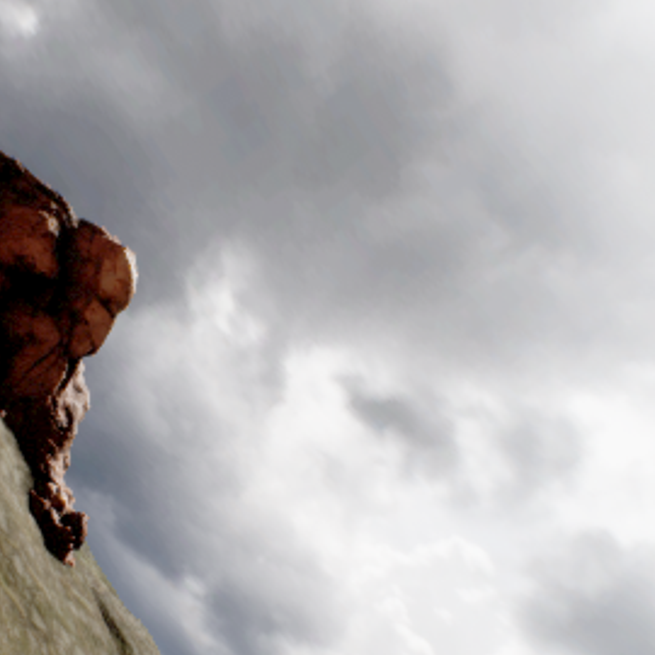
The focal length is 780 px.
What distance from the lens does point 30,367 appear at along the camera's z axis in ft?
91.6

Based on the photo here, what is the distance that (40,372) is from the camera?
28364 millimetres

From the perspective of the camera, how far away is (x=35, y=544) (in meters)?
24.2

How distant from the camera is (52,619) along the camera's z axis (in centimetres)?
2143

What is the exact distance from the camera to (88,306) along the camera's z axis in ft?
94.9

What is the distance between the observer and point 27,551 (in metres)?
22.5
